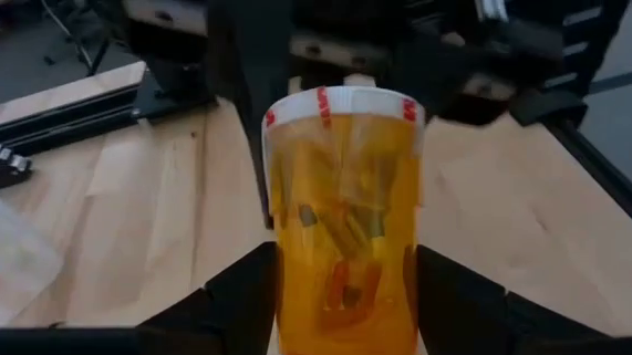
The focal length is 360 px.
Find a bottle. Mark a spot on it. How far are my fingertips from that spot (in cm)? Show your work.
Where the fingertips would meet: pixel (349, 265), depth ~ 11.0 cm
Bottle: pixel (345, 243), depth ~ 9.0 cm
Ahead = object depth - fingertip depth = 9.0 - 11.0 = -2.0 cm
Right of the fingertips ~ -0.3 cm
Down from the fingertips ~ -0.9 cm
Total distance = sqrt(ahead**2 + right**2 + down**2) = sqrt((-2.0)**2 + (-0.3)**2 + (-0.9)**2) = 2.2 cm
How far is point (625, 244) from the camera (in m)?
0.245
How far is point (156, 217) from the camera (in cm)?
35.9
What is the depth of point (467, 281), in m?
0.079
